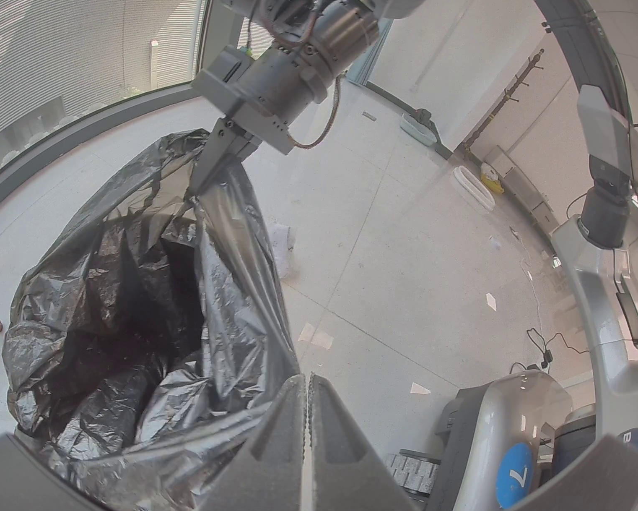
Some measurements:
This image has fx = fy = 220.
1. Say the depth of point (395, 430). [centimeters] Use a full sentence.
Along the camera's viewing axis, point (395, 430) is 37.1 centimeters out.
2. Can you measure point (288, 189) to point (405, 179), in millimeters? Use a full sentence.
The Euclidean distance from point (288, 189) to point (405, 179) measures 653 millimeters.
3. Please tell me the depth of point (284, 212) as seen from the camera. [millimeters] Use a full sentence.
The camera is separated from point (284, 212) by 575 millimeters.
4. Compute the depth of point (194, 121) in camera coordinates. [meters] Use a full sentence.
The z-distance from the camera to point (194, 121) is 0.652 meters.
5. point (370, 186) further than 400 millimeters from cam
Yes.
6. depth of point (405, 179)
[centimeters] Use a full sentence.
The distance from the camera to point (405, 179) is 99.5 centimeters.
